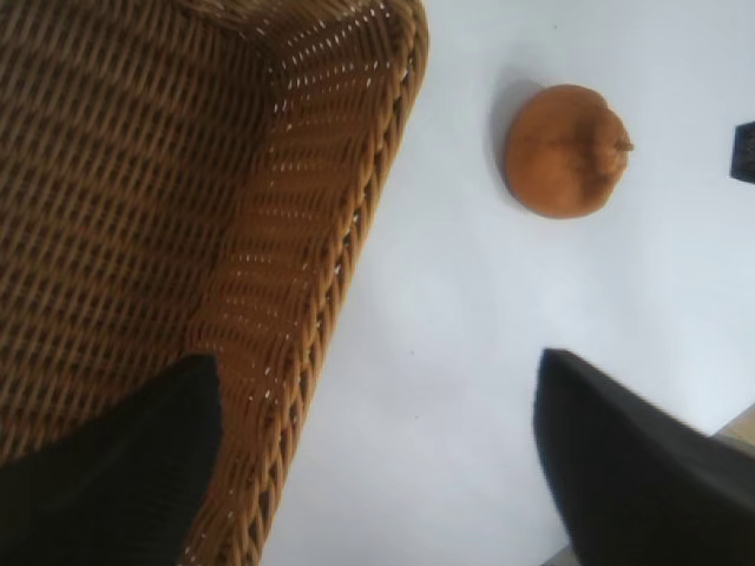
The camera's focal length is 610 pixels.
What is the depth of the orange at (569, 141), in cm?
38.5
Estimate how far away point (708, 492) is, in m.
0.068
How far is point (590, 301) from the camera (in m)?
0.476
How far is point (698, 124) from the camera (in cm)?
52.7
